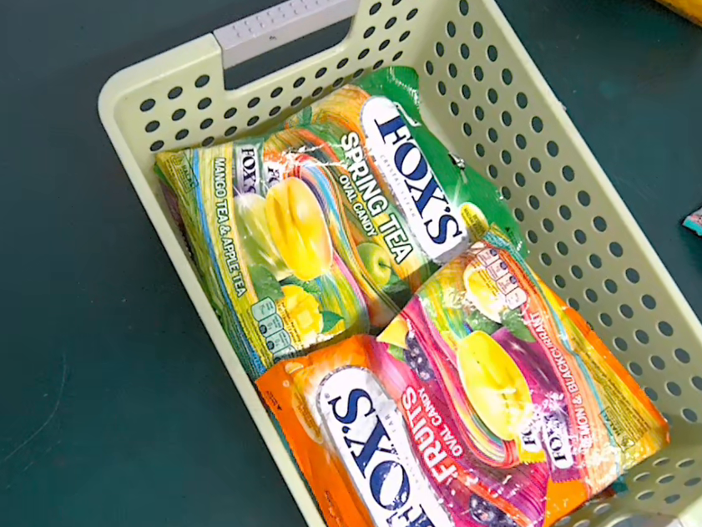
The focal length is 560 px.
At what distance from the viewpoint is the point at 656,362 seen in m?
0.305

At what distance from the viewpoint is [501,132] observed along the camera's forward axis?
33.7 cm

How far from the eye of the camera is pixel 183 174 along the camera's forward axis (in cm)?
28.9

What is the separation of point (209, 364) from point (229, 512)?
0.075 meters

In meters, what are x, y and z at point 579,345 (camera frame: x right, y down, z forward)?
(0.118, 0.042, 0.301)

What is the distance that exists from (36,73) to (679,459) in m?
0.410

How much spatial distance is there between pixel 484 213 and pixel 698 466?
0.160m

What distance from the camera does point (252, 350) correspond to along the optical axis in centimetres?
27.6

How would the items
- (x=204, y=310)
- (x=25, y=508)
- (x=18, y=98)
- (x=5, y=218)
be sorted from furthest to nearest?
(x=18, y=98), (x=5, y=218), (x=25, y=508), (x=204, y=310)

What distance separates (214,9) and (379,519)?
30.7cm

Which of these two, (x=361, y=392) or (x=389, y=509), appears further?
(x=361, y=392)

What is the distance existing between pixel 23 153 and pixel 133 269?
0.294 ft

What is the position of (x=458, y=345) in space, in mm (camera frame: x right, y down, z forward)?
(52, 39, 282)

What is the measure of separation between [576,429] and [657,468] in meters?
0.057

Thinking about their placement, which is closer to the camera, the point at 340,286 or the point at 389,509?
the point at 389,509

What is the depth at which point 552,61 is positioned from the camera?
425 mm

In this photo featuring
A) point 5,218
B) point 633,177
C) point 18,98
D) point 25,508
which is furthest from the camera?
point 633,177

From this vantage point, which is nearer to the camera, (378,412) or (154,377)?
(378,412)

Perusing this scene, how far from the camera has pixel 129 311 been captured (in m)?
0.301

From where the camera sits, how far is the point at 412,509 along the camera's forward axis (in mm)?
248

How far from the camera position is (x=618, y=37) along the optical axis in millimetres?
446

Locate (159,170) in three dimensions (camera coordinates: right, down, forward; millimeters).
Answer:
(-107, -46, 309)

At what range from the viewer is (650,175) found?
41.3cm
